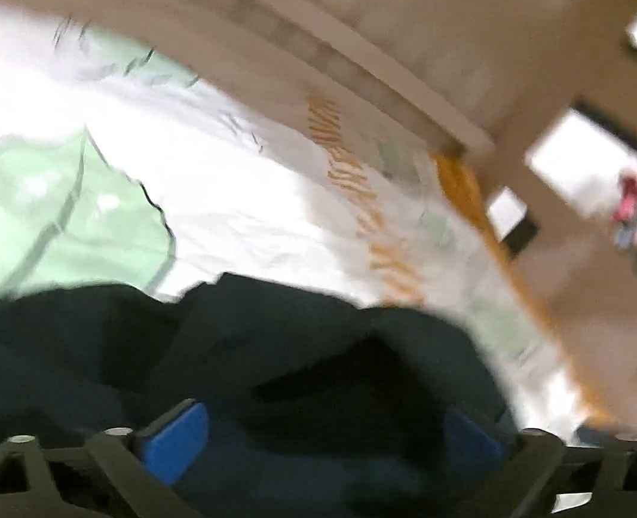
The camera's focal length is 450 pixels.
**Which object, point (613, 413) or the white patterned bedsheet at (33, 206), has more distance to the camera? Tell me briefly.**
Point (613, 413), by depth.

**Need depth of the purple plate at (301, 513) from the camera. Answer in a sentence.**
I can't answer that: there isn't a purple plate in the photo.

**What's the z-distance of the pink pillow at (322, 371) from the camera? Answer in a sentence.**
I can't answer that: there isn't a pink pillow in the photo.

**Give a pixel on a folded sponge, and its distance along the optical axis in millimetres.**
I can't find the folded sponge in this picture.

